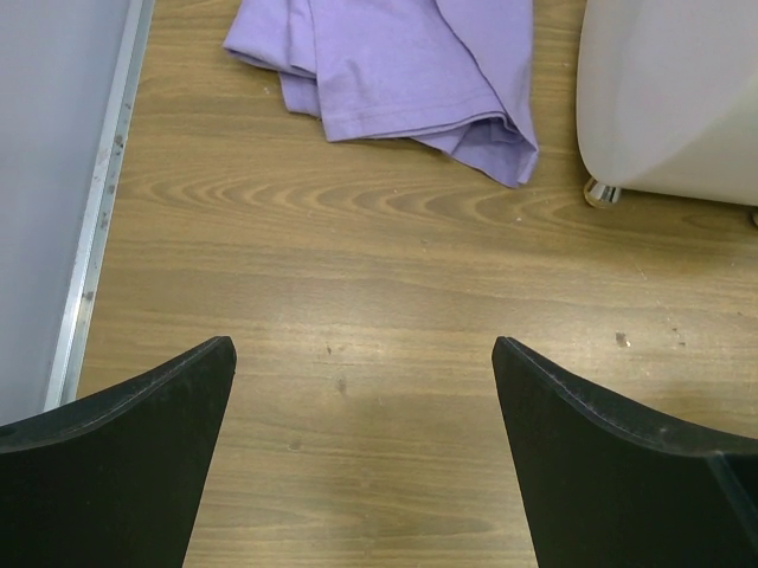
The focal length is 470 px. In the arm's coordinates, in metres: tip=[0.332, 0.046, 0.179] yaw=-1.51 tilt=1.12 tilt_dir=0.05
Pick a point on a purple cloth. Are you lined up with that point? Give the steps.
Purple cloth: at (435, 71)
Where the gripper would land if it went straight down: (363, 377)
Error right in the image ≈ 0.046 m
Error up in the image ≈ 0.203 m
Image right, in the arm's axes = (cos(yaw), sin(yaw)) = (cos(-1.51), sin(-1.51)) = (0.061, -0.998)
Image up, in the arm's axes = (-sin(yaw), cos(yaw)) = (0.998, 0.061)
Move = error right · image right + error up · image up = 0.046 · (0.061, -0.998) + 0.203 · (0.998, 0.061) = (0.205, -0.034) m
Goal = tip + move = (0.332, 0.046) + (0.205, -0.034) = (0.537, 0.012) m
Length of the move = √(0.205² + (-0.034)²) = 0.208 m
Lined up (within 0.02 m)? 0.208 ≥ 0.02, so no
